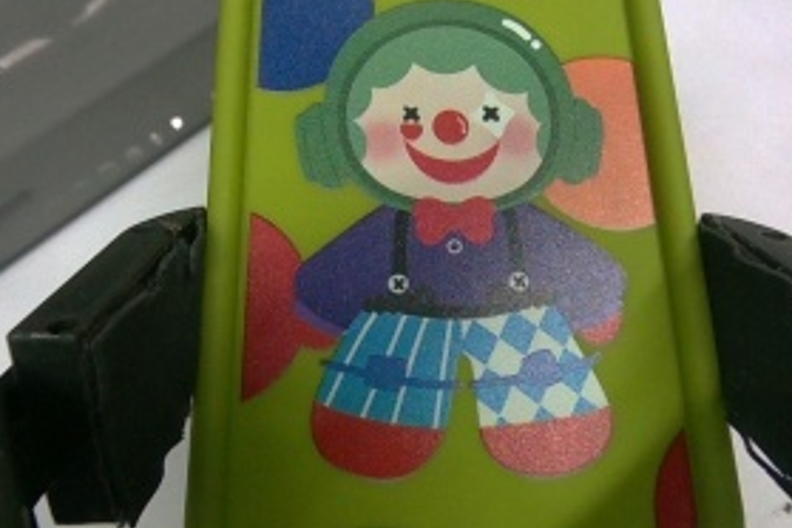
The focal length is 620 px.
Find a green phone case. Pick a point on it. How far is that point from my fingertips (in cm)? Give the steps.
Where the fingertips would meet: pixel (444, 268), depth: about 11.4 cm
Green phone case: pixel (461, 401), depth: about 8.0 cm
Ahead = object depth - fingertip depth = 8.0 - 11.4 = -3.4 cm
Right of the fingertips: about -0.1 cm
Down from the fingertips: about 1.5 cm
Total distance = sqrt(ahead^2 + right^2 + down^2) = sqrt((-3.4)^2 + (-0.1)^2 + 1.5^2) = 3.7 cm
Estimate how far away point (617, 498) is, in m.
0.08
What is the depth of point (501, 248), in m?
0.09
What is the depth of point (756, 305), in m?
0.08
